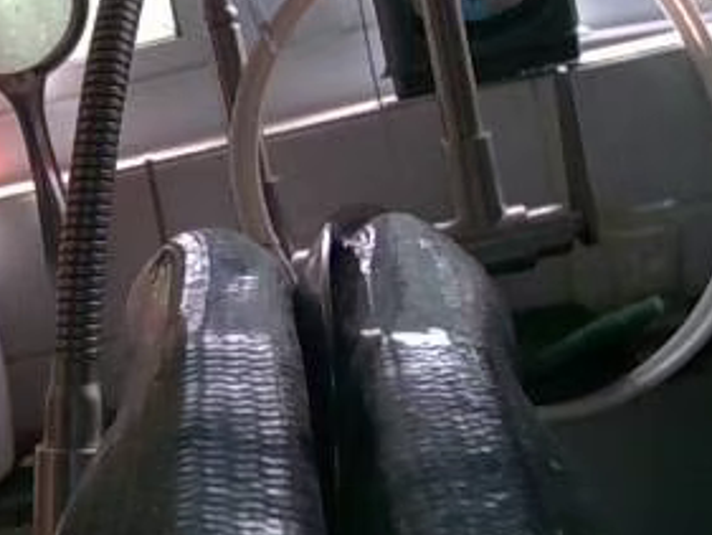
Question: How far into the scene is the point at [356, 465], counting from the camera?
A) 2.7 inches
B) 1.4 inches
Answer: A

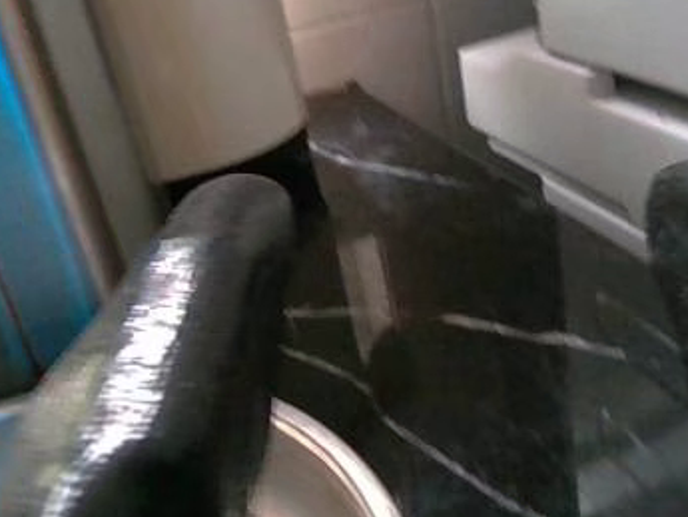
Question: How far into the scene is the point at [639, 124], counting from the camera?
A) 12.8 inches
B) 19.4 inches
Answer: A

